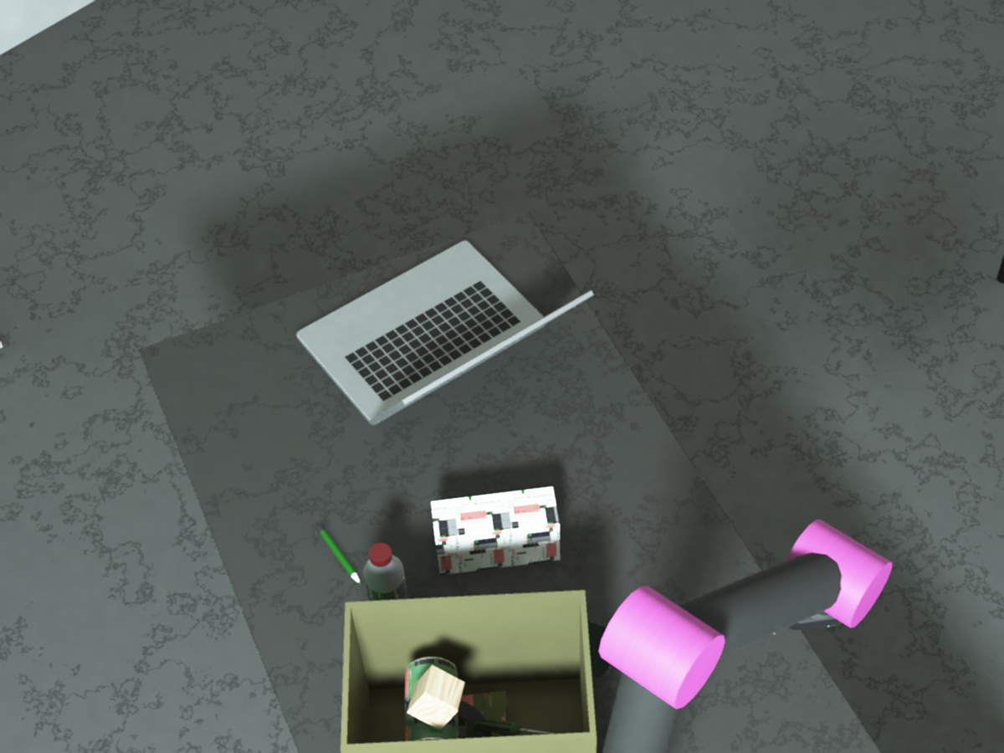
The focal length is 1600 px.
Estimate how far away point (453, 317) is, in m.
2.561
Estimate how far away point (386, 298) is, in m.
2.593
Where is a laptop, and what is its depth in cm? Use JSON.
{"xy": [422, 330], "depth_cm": 254.5}
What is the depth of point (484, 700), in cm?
210.9
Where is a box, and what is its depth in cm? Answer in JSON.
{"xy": [496, 530], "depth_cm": 220.5}
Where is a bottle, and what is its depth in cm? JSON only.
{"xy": [384, 575], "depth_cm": 213.8}
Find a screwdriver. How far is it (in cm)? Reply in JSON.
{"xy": [502, 726], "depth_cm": 200.4}
